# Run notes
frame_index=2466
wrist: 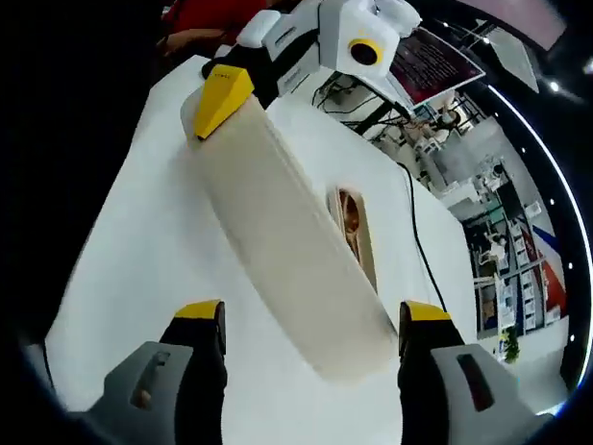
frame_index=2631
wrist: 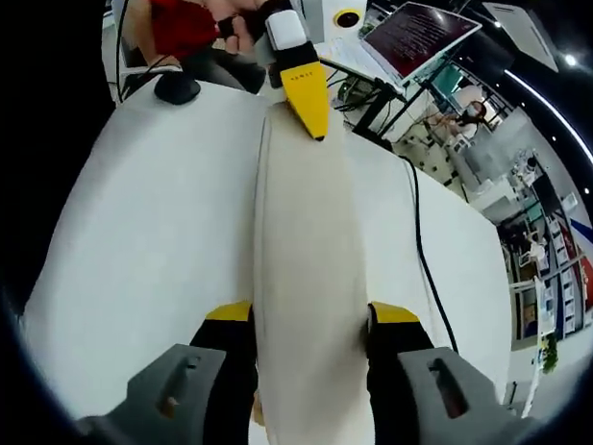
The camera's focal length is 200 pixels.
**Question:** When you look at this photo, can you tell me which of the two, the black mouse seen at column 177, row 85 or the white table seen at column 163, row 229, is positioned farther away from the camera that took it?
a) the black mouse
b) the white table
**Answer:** a

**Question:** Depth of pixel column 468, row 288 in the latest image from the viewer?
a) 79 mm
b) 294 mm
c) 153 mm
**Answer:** b

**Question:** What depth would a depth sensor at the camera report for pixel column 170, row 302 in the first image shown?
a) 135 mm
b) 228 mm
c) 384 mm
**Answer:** a

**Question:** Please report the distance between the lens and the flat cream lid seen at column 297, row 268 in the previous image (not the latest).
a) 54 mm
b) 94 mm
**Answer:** b

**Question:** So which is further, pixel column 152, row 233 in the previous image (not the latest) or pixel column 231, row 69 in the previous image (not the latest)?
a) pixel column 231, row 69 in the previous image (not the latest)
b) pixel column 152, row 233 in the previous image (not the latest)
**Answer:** b

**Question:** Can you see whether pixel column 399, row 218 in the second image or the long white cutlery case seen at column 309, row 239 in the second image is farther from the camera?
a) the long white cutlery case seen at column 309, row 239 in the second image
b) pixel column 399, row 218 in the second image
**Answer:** b

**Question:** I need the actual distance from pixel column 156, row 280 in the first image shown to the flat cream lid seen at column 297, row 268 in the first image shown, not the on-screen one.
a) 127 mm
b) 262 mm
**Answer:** a

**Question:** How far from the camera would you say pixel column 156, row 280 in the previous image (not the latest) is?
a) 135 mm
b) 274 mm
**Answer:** a

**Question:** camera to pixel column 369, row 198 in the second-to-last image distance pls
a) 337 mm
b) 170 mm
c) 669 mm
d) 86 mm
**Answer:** a

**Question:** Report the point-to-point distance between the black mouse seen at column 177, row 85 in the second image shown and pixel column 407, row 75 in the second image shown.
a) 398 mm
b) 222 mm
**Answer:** a

